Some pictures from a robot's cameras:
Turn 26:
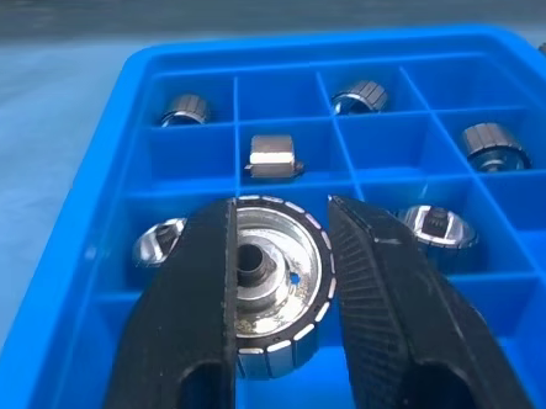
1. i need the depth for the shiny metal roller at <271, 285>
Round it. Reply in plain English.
Seen from the camera, the shiny metal roller at <271, 285> lies at a depth of 10 centimeters.
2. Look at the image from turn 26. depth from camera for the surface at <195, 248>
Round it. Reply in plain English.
The picture puts the surface at <195, 248> at a depth of 8 centimeters.
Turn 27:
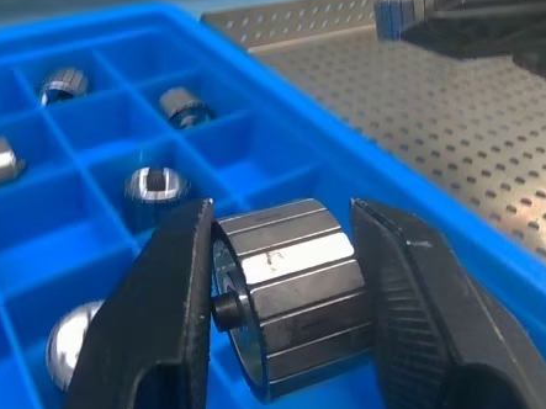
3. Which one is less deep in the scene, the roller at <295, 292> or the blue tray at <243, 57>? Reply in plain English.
Weighing the roller at <295, 292> against the blue tray at <243, 57> for camera distance, the nearer is the roller.
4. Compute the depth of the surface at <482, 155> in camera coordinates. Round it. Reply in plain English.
Along the camera's viewing axis, the surface at <482, 155> is 33 centimeters out.
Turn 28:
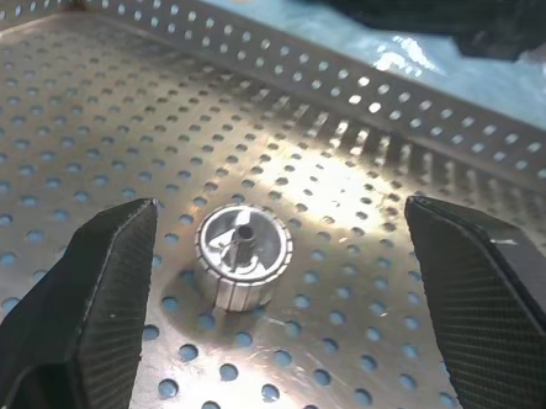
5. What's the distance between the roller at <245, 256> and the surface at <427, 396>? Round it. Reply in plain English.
A string stretched from the roller at <245, 256> to the surface at <427, 396> would measure 8 centimeters.
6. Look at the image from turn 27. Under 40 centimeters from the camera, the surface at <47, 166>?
yes
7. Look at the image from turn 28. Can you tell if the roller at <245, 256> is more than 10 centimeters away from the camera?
yes
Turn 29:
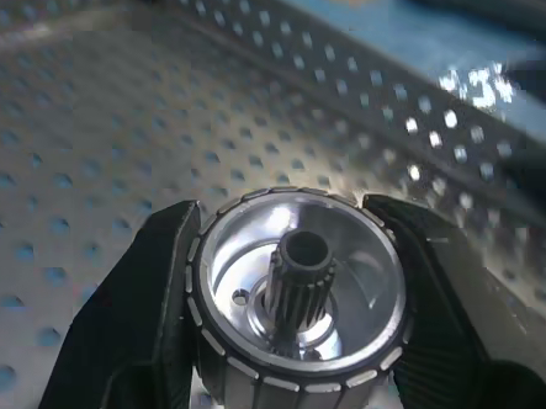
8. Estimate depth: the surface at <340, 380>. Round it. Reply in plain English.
Judging by eye, the surface at <340, 380> is 7 centimeters from the camera.
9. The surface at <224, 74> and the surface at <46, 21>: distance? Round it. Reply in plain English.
The Euclidean distance from the surface at <224, 74> to the surface at <46, 21> measures 10 centimeters.
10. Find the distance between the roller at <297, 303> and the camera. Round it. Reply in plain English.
Relative to the camera, the roller at <297, 303> sits at a depth of 8 centimeters.
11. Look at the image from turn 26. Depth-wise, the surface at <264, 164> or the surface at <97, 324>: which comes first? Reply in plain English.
Checking the surface at <264, 164> against the surface at <97, 324>, the one with less depth is the surface at <97, 324>.
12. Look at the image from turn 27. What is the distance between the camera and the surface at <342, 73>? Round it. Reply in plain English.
Measured from the camera, the surface at <342, 73> is 39 centimeters away.
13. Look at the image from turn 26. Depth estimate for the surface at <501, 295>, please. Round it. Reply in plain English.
The camera is separated from the surface at <501, 295> by 17 centimeters.
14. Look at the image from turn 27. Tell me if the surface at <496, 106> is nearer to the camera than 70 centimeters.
yes
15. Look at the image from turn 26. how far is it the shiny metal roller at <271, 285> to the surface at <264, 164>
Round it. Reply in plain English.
The Euclidean distance from the shiny metal roller at <271, 285> to the surface at <264, 164> measures 13 centimeters.
